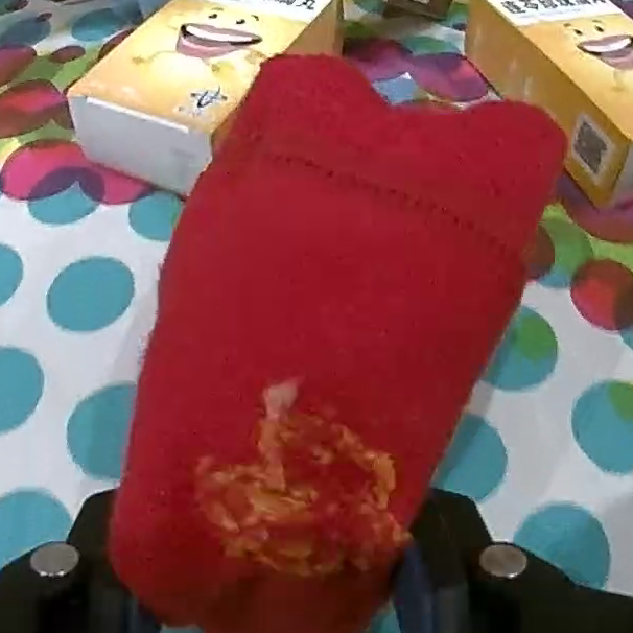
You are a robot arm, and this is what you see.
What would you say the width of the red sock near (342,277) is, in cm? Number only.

4.6

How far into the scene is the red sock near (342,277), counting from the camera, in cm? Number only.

8.3

